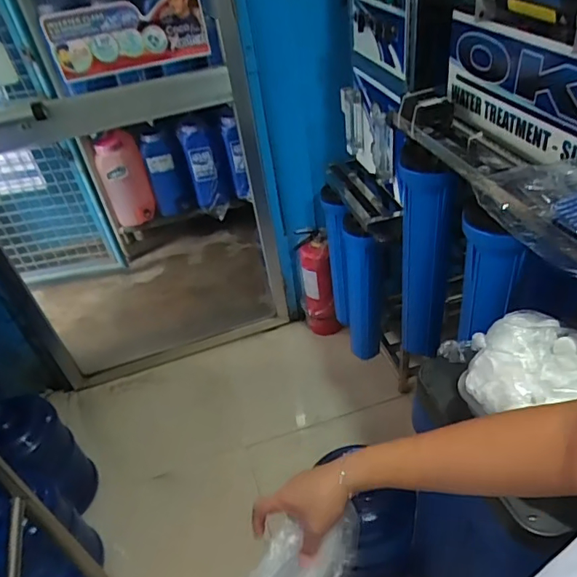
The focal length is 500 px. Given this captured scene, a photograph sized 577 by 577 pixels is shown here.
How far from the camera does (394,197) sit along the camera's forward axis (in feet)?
4.509

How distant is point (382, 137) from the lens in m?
1.304

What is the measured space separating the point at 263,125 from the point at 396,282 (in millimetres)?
751

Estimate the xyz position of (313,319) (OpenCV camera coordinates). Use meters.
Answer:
(0.100, 0.124, 1.956)

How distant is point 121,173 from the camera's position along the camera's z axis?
237.0 cm

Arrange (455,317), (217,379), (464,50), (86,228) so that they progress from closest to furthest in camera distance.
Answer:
(464,50) → (455,317) → (217,379) → (86,228)

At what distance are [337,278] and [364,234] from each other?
0.380 meters

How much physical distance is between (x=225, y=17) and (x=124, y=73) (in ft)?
1.105

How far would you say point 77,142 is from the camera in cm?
215.7

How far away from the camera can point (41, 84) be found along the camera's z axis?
6.518 feet

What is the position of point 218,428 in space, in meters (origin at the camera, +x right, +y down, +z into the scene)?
(-0.282, 0.571, 1.997)

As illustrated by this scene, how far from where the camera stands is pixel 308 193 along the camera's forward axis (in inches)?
67.53

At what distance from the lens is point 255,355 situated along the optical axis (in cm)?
203.0

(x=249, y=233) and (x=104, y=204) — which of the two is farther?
(x=249, y=233)

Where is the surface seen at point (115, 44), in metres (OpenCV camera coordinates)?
(-0.437, -0.614, 1.358)

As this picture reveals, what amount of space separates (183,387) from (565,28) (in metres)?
1.686

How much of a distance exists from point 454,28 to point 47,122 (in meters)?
1.033

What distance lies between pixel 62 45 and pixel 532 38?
1109 mm

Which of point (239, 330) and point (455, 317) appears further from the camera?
point (239, 330)

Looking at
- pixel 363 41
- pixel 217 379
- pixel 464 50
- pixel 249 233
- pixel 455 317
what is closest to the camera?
pixel 464 50

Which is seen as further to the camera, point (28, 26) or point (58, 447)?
point (28, 26)

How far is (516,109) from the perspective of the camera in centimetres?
80.1

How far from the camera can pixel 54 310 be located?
7.819 feet
